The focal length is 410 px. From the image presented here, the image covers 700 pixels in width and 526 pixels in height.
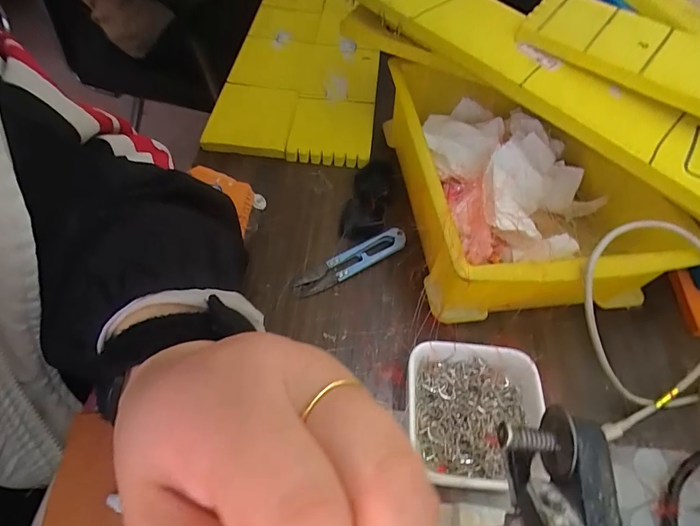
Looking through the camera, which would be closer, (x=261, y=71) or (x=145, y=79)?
(x=261, y=71)

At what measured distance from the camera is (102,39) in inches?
32.61

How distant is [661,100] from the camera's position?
11.35 inches

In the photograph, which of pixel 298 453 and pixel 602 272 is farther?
pixel 602 272

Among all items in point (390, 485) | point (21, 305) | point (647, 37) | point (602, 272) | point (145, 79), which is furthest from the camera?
point (145, 79)

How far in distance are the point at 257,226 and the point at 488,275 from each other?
0.197 m

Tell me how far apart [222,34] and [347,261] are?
48.5 centimetres

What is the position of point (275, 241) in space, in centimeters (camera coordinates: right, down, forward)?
(-6.4, -1.9, 35.2)

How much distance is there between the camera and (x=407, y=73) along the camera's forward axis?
36.2 cm

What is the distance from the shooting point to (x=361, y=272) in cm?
33.0

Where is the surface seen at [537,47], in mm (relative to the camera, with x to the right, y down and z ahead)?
(141, -161, 306)

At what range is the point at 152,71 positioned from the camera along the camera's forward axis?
84.0 cm

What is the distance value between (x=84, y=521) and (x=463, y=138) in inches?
15.09

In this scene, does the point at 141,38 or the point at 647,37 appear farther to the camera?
the point at 141,38

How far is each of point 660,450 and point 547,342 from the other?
9.2cm

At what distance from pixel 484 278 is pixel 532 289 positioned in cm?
3.8

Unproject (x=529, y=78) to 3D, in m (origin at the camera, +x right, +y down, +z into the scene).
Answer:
(0.134, -0.136, 0.303)

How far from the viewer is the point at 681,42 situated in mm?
298

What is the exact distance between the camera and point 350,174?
392 millimetres

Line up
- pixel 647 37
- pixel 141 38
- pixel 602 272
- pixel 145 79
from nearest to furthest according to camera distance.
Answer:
pixel 602 272 → pixel 647 37 → pixel 141 38 → pixel 145 79

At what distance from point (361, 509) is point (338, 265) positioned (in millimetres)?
253

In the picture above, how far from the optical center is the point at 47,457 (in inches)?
10.72

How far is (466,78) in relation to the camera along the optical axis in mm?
341
